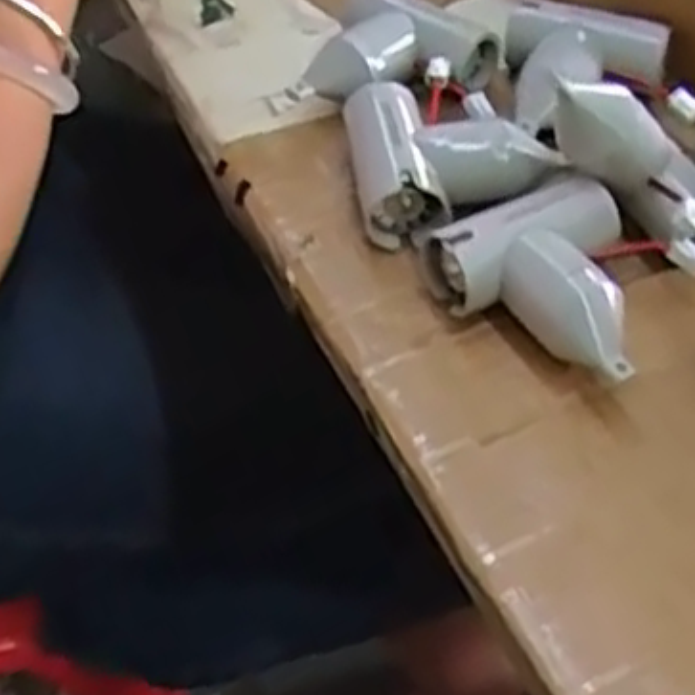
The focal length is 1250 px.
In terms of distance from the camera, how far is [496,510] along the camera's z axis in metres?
0.43

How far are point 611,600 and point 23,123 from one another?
293 mm

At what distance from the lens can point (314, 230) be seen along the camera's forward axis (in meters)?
0.52

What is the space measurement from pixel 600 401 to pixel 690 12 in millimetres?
204

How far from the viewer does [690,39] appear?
0.56 metres

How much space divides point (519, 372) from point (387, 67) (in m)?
0.18

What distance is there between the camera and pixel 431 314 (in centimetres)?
48.8

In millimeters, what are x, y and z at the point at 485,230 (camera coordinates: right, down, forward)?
(53, -45, 474)

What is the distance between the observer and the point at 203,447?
721 millimetres

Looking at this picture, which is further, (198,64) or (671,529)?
(198,64)

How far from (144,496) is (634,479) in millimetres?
352

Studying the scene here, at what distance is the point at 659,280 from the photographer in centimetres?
50.1

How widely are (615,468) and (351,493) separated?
0.32 meters

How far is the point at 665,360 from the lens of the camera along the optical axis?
0.47m

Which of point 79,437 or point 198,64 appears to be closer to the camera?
point 198,64

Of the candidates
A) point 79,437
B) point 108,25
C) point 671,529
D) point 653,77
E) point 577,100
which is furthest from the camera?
point 108,25

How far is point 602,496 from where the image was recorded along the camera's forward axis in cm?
43.0

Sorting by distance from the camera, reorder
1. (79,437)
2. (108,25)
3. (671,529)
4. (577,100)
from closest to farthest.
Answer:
(671,529) → (577,100) → (79,437) → (108,25)

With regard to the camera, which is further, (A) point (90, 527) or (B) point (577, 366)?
(A) point (90, 527)

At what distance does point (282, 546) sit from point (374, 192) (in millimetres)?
315

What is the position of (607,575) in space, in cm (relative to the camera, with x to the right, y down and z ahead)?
(8.4, 7.3, 40.9)

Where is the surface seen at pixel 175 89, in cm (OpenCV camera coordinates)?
(-8.4, -12.6, 60.5)

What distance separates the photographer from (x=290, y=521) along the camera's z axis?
0.74 meters
